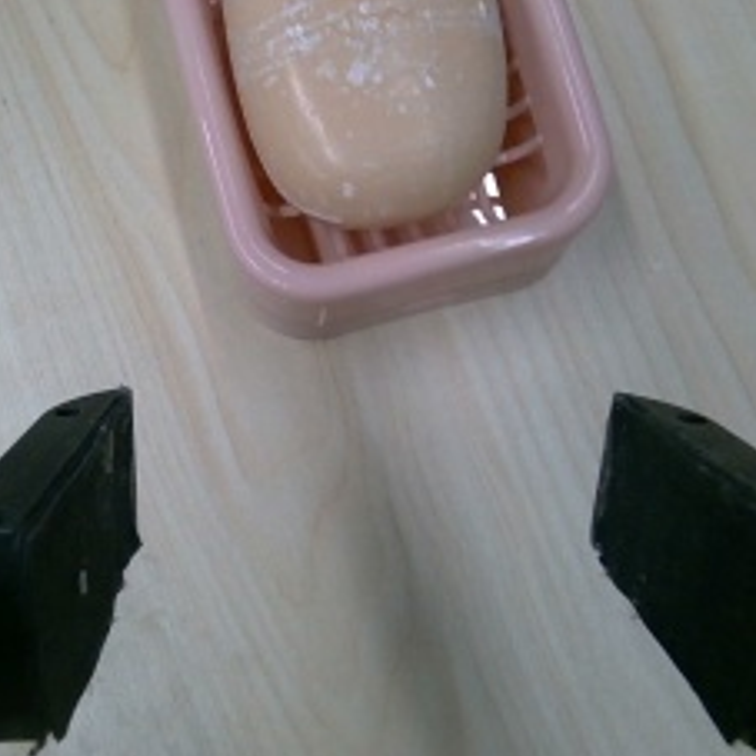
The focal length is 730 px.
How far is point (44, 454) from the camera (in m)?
0.08
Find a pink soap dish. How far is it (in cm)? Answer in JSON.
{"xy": [338, 278], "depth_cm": 15.0}
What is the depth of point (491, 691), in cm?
17.0
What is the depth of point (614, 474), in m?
0.10
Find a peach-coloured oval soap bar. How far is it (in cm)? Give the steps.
Pixel: (368, 58)
Edges: (241, 104), (504, 104)
Size in the image = 504 - 241 = 263 px
Physical size ≈ 5.5 cm
Depth = focal length · physical size / size in the image = 730 · 5.5 / 263 = 15.3 cm
